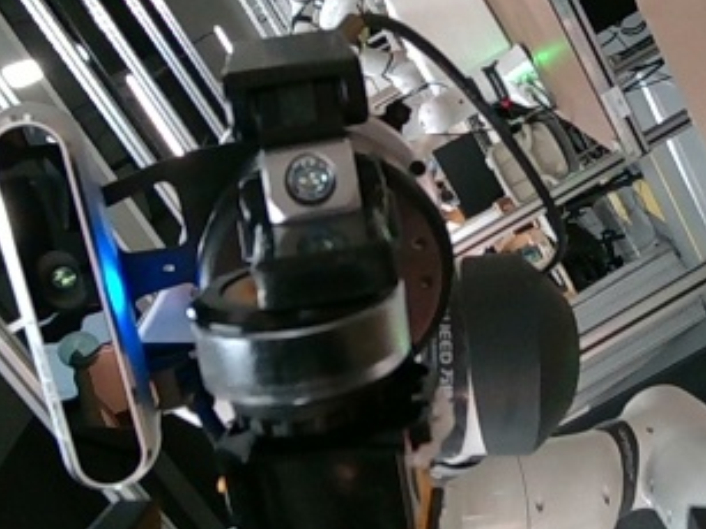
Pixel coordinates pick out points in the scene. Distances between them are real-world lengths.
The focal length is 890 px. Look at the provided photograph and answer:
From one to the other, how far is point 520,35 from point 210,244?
2.558 meters

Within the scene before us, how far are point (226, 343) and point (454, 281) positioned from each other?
0.339 feet

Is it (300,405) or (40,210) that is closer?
(300,405)

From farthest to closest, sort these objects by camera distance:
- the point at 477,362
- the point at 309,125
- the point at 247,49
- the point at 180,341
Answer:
the point at 477,362 > the point at 180,341 > the point at 247,49 > the point at 309,125

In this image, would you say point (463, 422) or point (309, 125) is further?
point (463, 422)

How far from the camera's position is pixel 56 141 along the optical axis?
0.299 meters

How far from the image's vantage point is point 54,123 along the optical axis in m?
0.297

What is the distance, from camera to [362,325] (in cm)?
25.2

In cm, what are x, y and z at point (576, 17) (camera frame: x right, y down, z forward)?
(54.0, -60.2, 208.4)

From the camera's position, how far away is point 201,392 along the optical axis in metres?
0.322

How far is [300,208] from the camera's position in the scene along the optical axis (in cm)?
25.3

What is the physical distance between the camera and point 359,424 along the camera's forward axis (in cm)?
27.5

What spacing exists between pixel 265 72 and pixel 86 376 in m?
0.124

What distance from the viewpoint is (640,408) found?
0.913 meters

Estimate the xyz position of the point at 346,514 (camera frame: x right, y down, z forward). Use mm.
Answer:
(-1, 75, 279)

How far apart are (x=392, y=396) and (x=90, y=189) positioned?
119 mm

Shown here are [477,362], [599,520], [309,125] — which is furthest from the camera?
[599,520]

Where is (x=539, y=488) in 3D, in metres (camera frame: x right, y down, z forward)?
(0.177, 0.212, 0.842)

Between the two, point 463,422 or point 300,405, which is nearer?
point 300,405

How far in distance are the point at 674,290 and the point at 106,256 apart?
1.437 metres

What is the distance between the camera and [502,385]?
13.46 inches

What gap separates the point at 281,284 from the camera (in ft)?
0.821

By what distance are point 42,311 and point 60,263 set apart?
0.018m
